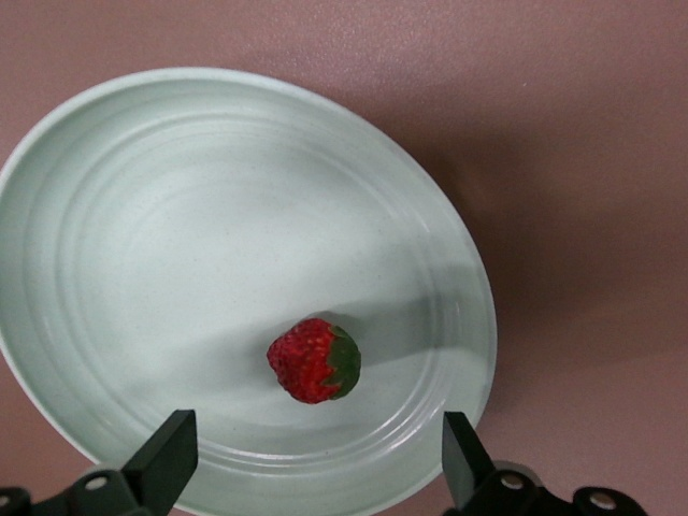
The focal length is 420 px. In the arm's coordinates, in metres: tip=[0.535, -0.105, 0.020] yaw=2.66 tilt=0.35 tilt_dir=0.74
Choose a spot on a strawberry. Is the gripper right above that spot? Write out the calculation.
Strawberry: pixel (314, 359)
Going straight down, the gripper lands at: (330, 379)
Gap right in the picture ≈ -0.001 m
Gap up in the picture ≈ 0.029 m
Picture right, in the arm's axes = (cos(yaw), sin(yaw)) = (cos(2.66), sin(2.66)) = (-0.886, 0.463)
Picture up, in the arm's axes = (-sin(yaw), cos(yaw)) = (-0.463, -0.886)
Move = gap right × picture right + gap up × picture up = -0.001 × (-0.886, 0.463) + 0.029 × (-0.463, -0.886) = (-0.013, -0.026) m
Target = tip + move = (0.535, -0.105) + (-0.013, -0.026) = (0.522, -0.131) m
Distance to move = √((-0.013)² + (-0.026)²) = 0.029 m
Lined up (within 0.02 m)? 0.029 ≥ 0.02, so no
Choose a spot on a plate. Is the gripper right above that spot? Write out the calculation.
Plate: pixel (189, 210)
Going straight down, the gripper lands at: (330, 379)
Gap right in the picture ≈ -0.053 m
Gap up in the picture ≈ 0.077 m
Picture right, in the arm's axes = (cos(yaw), sin(yaw)) = (cos(2.66), sin(2.66)) = (-0.886, 0.463)
Picture up, in the arm's axes = (-sin(yaw), cos(yaw)) = (-0.463, -0.886)
Move = gap right × picture right + gap up × picture up = -0.053 × (-0.886, 0.463) + 0.077 × (-0.463, -0.886) = (0.011, -0.093) m
Target = tip + move = (0.535, -0.105) + (0.011, -0.093) = (0.546, -0.198) m
Distance to move = √(0.011² + (-0.093)²) = 0.094 m
Lined up (within 0.02 m)? 0.094 ≥ 0.02, so no
